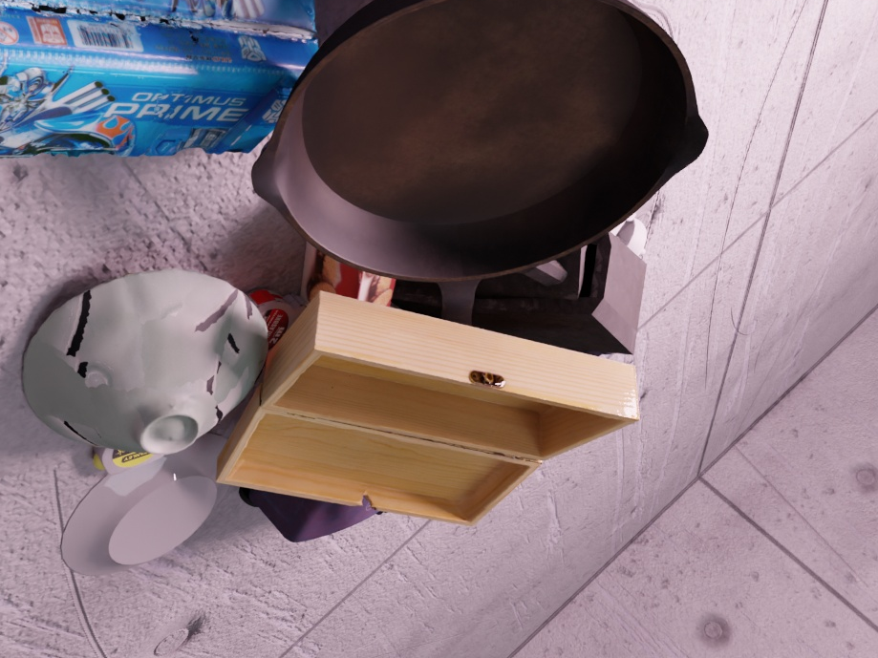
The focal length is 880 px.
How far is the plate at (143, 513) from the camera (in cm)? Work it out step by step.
Edges: (60, 541), (218, 486)
True size ≈ 14.8 cm
Apparent size = √((218 − 60)² + (541 − 486)²) = 167 px
Distance = focal length × true size / apparent size = 880 × 14.8 / 167 = 78.0 cm
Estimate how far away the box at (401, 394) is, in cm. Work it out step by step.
Edges: (278, 343), (635, 421)
True size ≈ 28.8 cm
Apparent size = √((635 − 278)² + (421 − 343)²) = 365 px
Distance = focal length × true size / apparent size = 880 × 28.8 / 365 = 69.4 cm
